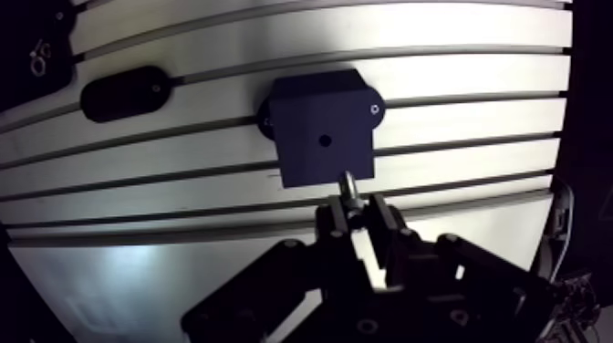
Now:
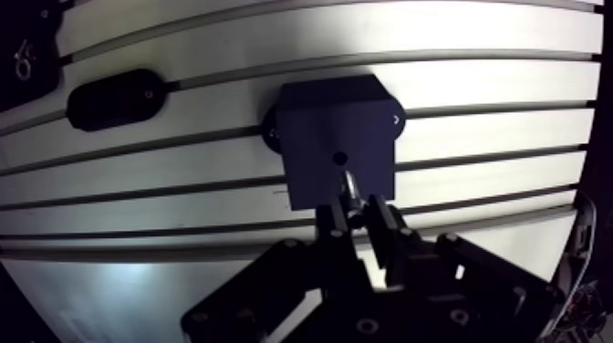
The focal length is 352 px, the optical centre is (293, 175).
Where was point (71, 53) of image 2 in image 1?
[84, 51]
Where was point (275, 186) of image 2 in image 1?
[269, 170]
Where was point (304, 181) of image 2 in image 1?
[295, 165]
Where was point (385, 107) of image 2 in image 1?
[365, 96]
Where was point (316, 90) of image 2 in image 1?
[304, 83]
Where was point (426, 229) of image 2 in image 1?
[407, 211]
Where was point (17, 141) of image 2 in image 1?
[30, 133]
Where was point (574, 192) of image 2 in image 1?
[550, 176]
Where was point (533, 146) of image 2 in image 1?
[507, 133]
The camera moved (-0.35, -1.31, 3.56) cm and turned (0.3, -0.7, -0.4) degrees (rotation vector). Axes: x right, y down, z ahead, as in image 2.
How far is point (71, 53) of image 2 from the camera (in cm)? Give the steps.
In image 1: (84, 51)
Lens distortion: too large to triangulate
Depth by eye ≈ 27.1 cm
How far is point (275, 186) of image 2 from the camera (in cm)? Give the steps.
In image 1: (269, 170)
Lens distortion: small
Corrected for the turn = (269, 170) rotated by (-0.3, 0.7, 0.4) degrees = (273, 172)
Shift in y = 172 - 186 = -14 px
Pixels from centre = 172 - 175 = -3 px
Depth = (focal length · move down - pixels from centre · move ahead) / shift = (352 · (-1.31) - (-3) · 3.56) / (-14) = (-461.12 - (-10.68)) / (-14) = -450.44 / (-14) = 32.2 cm
